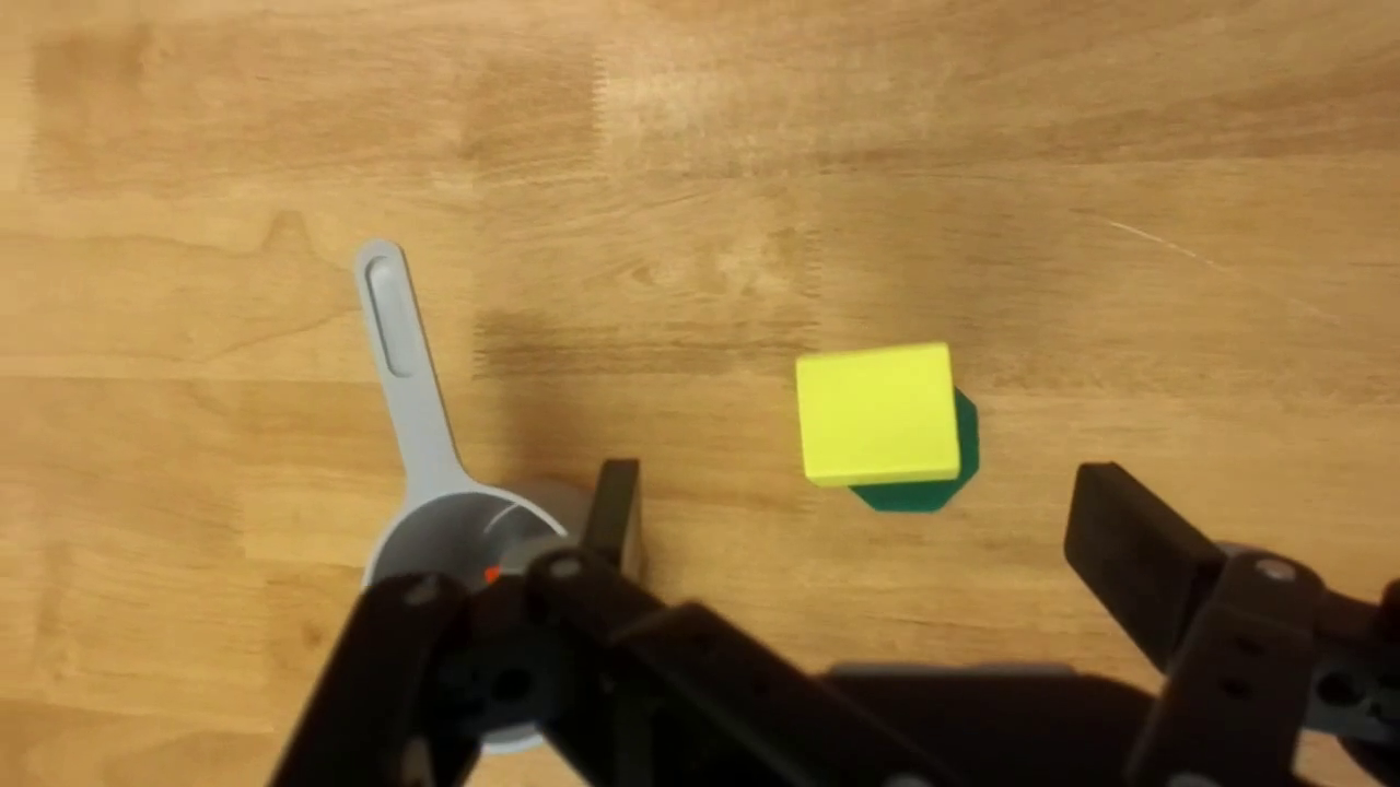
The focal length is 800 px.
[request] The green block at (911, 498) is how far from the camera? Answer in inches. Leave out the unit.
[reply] 8.0
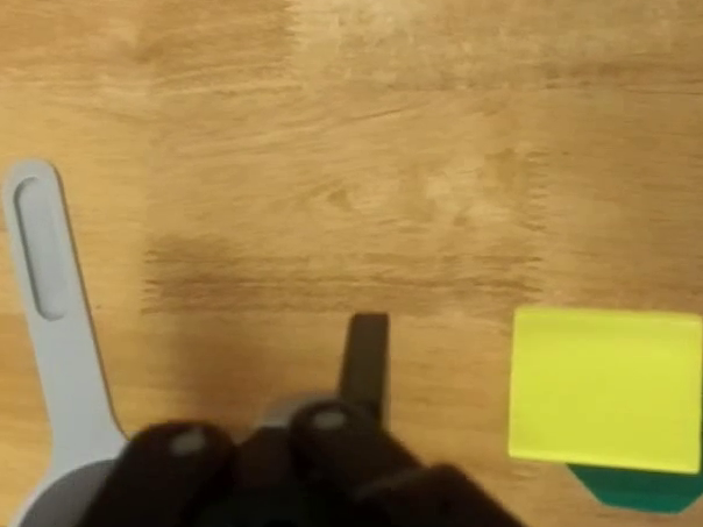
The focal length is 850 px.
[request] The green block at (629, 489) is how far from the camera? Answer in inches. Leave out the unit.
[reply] 7.0
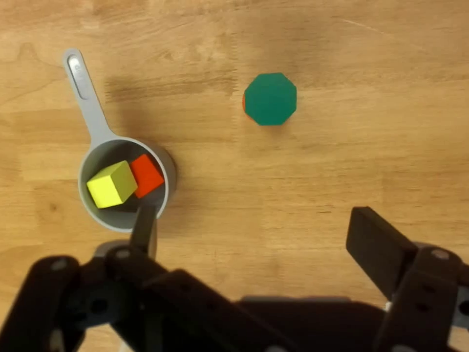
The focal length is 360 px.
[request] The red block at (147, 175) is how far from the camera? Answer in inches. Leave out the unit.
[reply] 13.5
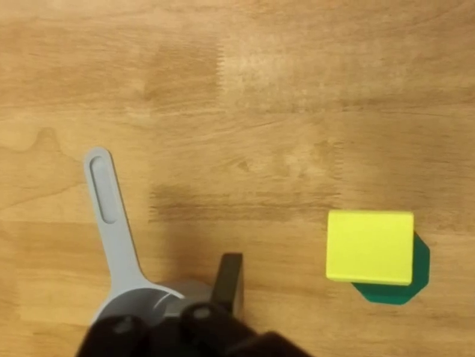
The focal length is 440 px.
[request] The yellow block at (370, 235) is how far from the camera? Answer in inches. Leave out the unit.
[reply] 7.0
